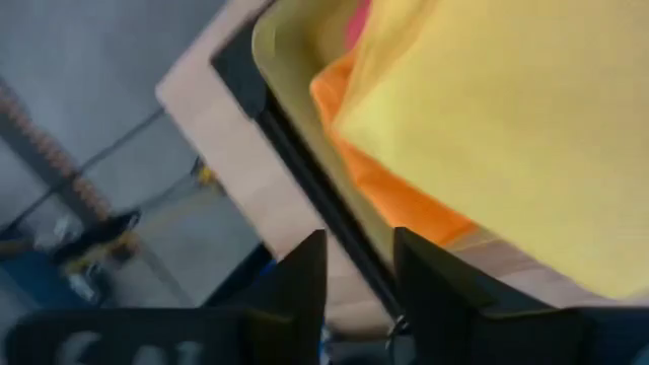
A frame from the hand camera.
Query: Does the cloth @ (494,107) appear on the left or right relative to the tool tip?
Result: right
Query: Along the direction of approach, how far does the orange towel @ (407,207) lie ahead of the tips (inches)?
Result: approximately 3.8 in
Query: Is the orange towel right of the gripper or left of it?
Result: right
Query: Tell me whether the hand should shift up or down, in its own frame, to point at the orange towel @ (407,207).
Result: down
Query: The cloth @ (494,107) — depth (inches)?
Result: approximately 5.3 in
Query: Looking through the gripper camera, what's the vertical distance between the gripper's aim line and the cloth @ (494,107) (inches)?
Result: 1.6 in up
